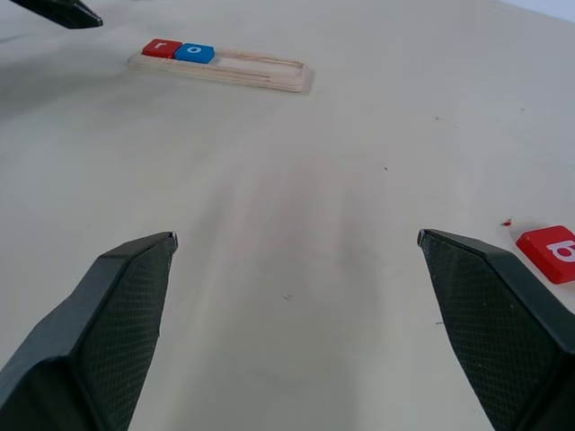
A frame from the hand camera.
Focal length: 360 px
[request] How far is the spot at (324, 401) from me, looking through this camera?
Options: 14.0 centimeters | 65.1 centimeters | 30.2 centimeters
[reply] 14.0 centimeters
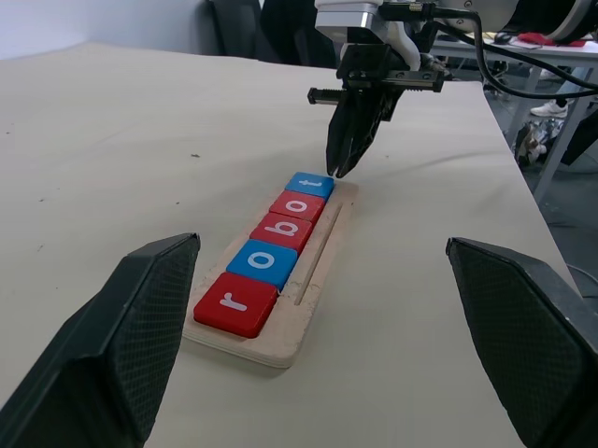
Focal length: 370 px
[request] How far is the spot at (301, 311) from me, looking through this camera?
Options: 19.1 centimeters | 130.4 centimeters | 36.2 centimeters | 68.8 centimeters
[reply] 19.1 centimeters
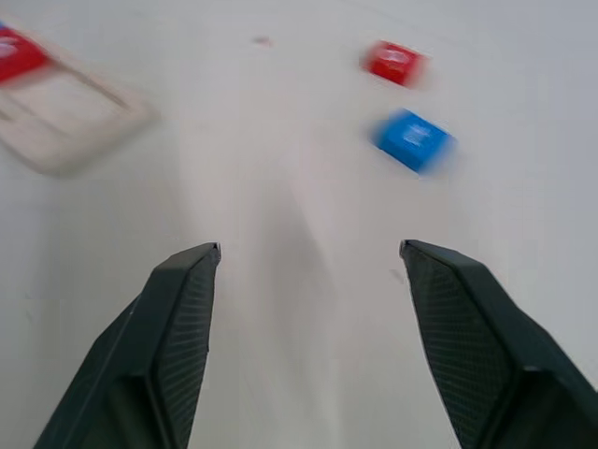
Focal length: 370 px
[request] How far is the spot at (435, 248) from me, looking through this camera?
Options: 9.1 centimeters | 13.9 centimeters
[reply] 9.1 centimeters
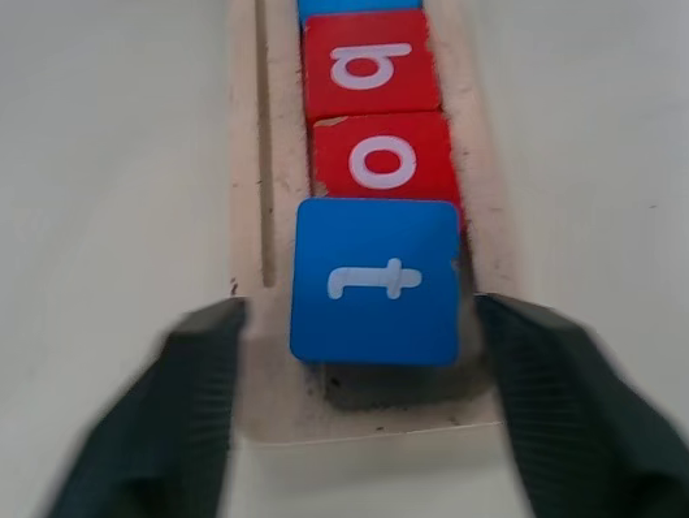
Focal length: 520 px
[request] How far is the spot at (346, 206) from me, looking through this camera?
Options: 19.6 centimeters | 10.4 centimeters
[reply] 10.4 centimeters
